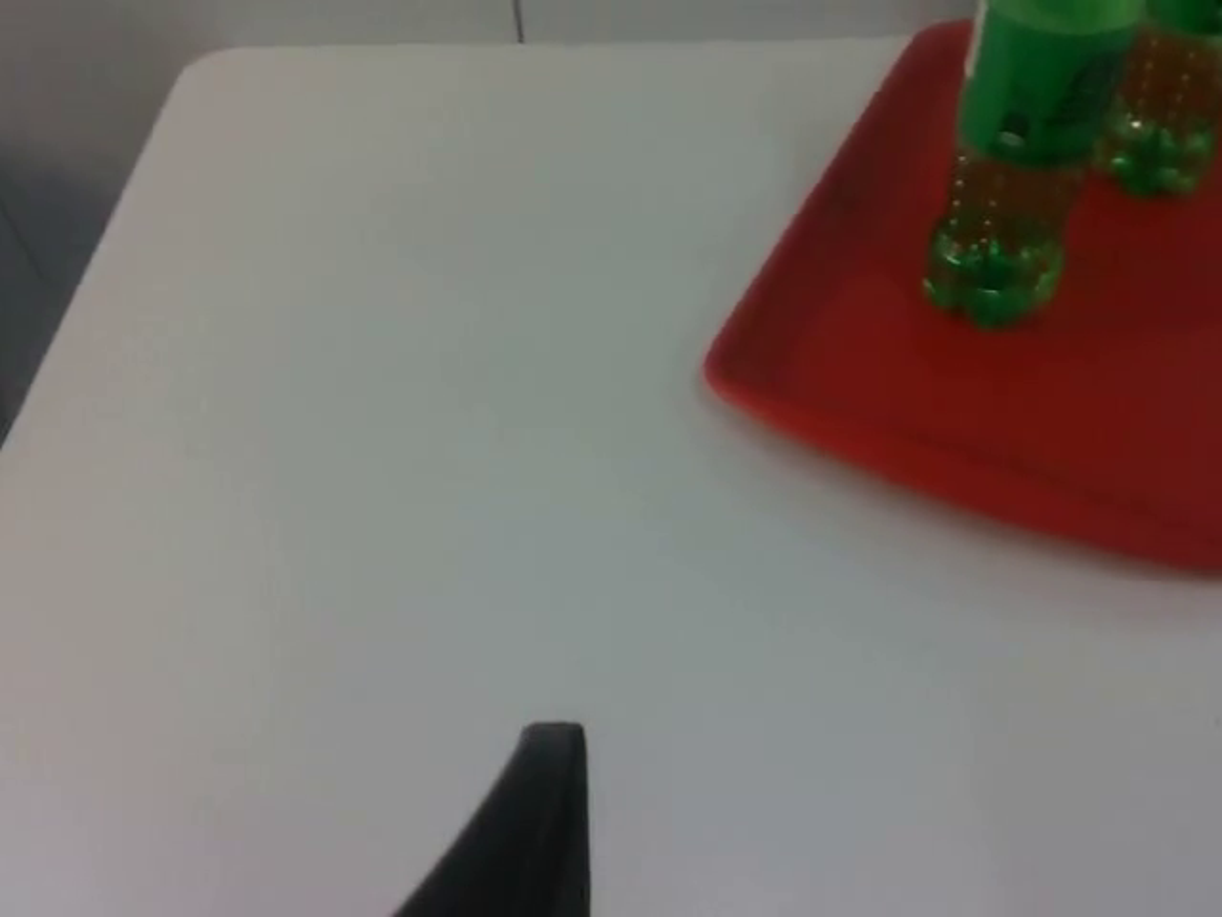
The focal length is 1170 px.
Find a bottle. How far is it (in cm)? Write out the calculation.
Location: (1045, 58)
Endpoints: (957, 131), (1085, 170)
Apparent size = sqrt((1085 - 957)**2 + (170 - 131)**2) = 134 px
Real size ~ 5.6 cm
Distance from the camera = focal length * real size / apparent size = 1170 * 5.6 / 134 = 48.9 cm
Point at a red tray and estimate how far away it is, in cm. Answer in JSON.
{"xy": [1072, 425], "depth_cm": 52.3}
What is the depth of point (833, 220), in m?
0.61
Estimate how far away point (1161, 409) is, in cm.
52.7
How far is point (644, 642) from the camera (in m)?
0.46
